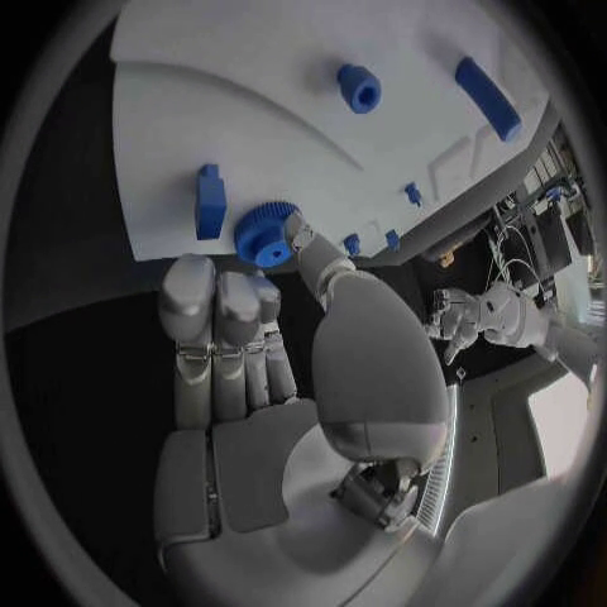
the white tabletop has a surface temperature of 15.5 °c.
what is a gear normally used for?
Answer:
passing on rotation between moving parts
How far is the small blue block at [210, 201] from me, looking through this camera? Report lengths in cm. Return JSON.
Answer:
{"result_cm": 6.3}
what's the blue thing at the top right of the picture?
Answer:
a long rounded blue bar
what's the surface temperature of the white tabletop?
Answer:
15.5 °c
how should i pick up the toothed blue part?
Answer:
pinch it gently by its outer rim between the thumb and fingers, keeping it level.
